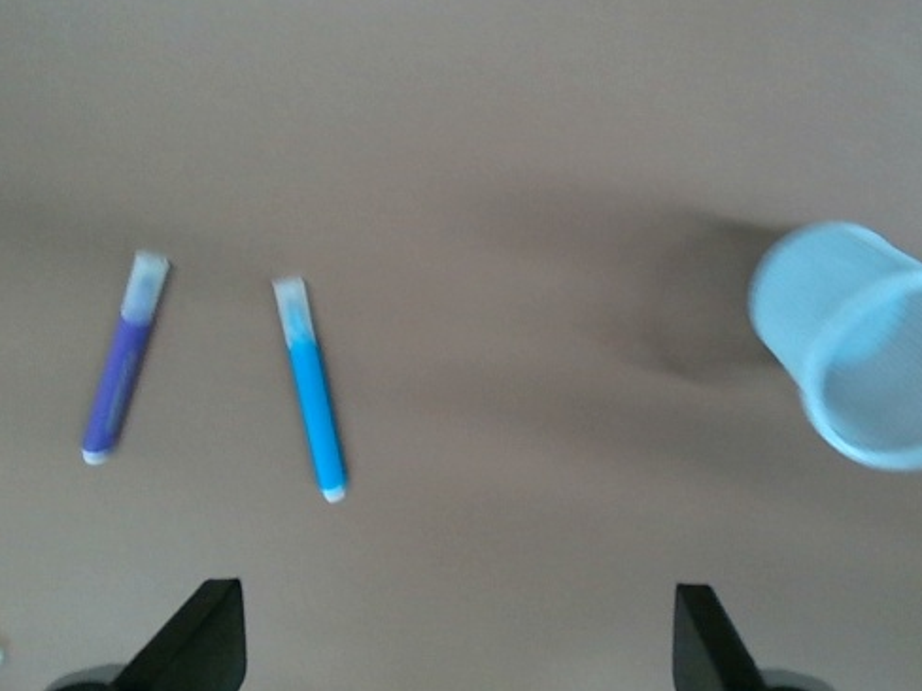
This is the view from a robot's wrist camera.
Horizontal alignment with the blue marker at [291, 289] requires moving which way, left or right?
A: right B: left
B: left
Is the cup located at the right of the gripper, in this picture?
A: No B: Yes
B: Yes
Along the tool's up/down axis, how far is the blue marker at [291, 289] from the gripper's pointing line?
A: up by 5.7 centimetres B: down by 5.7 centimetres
A: up by 5.7 centimetres
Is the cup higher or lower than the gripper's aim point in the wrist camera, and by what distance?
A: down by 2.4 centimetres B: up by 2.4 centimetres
B: up by 2.4 centimetres
